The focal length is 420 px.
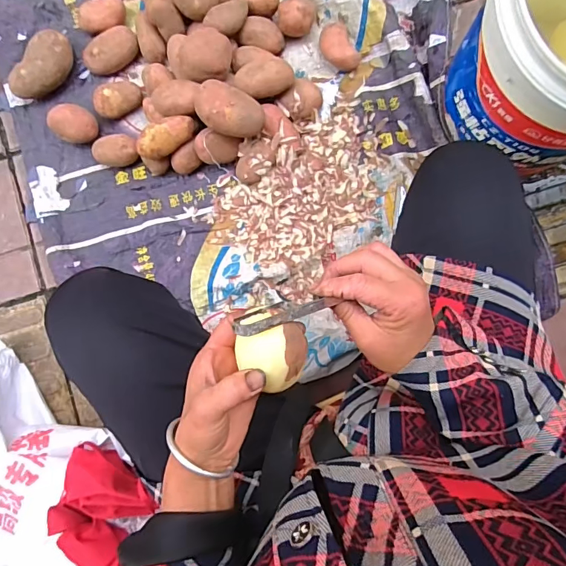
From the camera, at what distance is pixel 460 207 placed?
1.608ft

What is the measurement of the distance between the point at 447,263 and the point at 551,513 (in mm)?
289

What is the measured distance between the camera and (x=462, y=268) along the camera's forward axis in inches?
18.65

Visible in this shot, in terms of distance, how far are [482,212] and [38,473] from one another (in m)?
0.901

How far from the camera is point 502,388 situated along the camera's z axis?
0.336m

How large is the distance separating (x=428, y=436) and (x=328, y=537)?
19.2cm

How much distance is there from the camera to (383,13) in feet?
2.542

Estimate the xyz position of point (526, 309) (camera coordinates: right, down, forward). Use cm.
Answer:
(27.1, 2.9, 46.5)

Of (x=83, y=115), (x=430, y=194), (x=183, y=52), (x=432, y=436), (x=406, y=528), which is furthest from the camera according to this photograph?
(x=83, y=115)

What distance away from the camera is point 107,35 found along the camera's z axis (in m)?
0.814

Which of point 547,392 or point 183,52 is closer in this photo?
point 547,392

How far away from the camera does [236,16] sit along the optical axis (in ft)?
2.564

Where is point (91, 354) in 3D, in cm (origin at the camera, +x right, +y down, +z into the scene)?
(-21.6, 8.0, 47.1)

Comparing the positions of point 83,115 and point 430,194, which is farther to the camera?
point 83,115

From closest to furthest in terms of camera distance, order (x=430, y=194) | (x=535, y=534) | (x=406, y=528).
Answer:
1. (x=535, y=534)
2. (x=406, y=528)
3. (x=430, y=194)

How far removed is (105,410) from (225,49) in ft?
2.100

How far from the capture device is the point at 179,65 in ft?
2.525

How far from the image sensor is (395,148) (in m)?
0.802

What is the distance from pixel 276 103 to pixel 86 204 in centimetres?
43.6

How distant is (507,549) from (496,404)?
0.524ft

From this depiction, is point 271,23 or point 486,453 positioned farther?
point 271,23

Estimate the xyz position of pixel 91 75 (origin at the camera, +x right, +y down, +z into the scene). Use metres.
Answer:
(-0.392, -0.424, 0.859)

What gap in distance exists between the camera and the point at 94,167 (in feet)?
2.831
